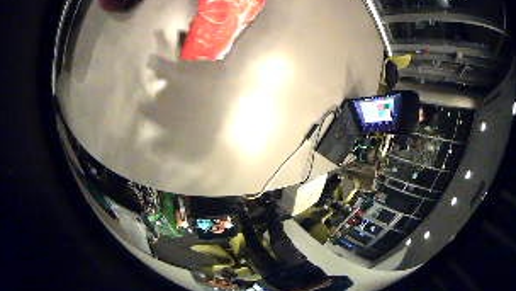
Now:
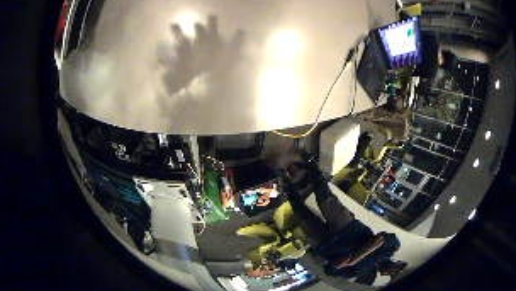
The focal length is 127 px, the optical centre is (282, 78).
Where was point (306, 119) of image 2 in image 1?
[252, 189]
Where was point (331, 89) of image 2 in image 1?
[284, 163]
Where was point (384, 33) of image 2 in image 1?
[358, 104]
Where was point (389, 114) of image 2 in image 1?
[359, 166]
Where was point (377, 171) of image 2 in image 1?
[345, 211]
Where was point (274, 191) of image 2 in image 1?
[228, 223]
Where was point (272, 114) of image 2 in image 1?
[213, 185]
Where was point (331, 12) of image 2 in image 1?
[298, 89]
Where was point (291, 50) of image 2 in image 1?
[237, 134]
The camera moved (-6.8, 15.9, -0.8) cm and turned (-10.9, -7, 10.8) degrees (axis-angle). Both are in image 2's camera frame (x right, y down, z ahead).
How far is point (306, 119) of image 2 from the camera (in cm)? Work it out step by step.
Match in image 1: (252, 189)
Lens distortion: too large to triangulate
Depth ≈ 37.5 cm
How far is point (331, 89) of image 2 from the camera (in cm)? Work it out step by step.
Match in image 1: (284, 163)
Lens distortion: too large to triangulate
Depth ≈ 40.7 cm
